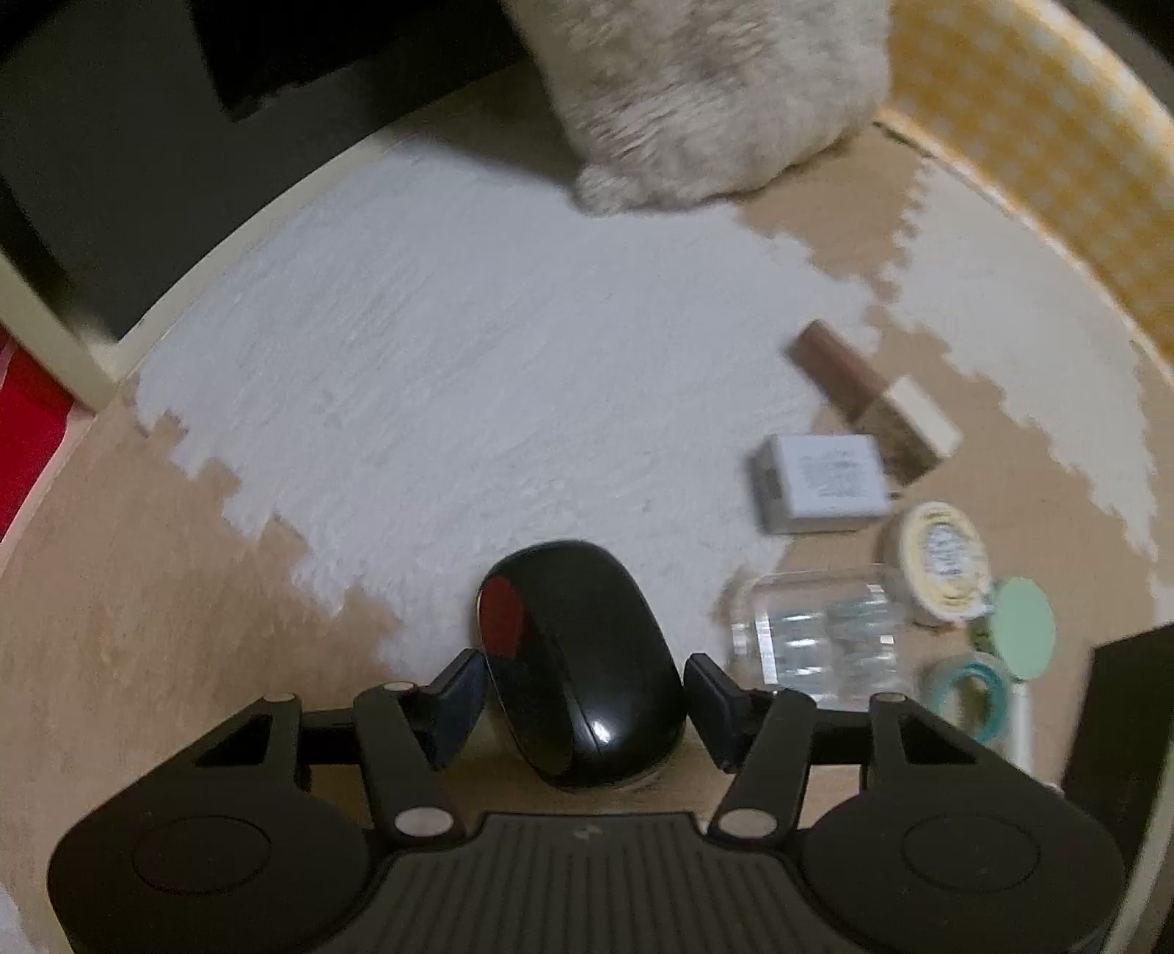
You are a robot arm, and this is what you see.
If someone behind the camera can't find the teal tape roll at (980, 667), should I say check to the left or right of the black mouse?

right

If the arm carries something sideways from the black mouse to the teal tape roll, which direction does it move across the picture, right or left?

right

